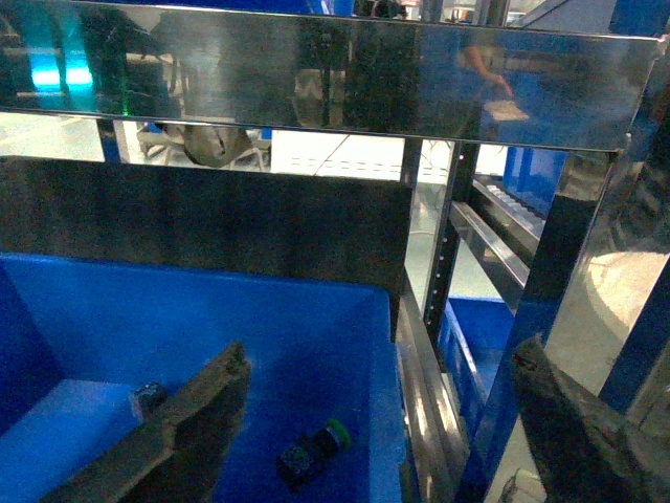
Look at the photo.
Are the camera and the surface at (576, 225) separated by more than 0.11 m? yes
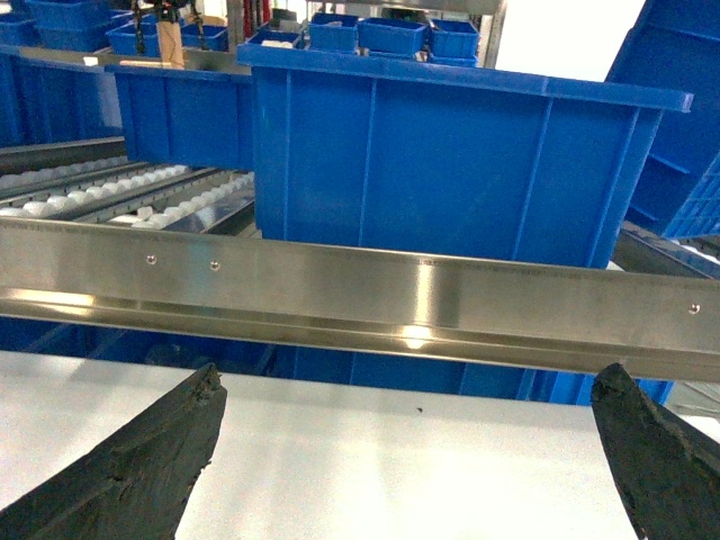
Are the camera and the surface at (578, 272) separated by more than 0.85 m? no
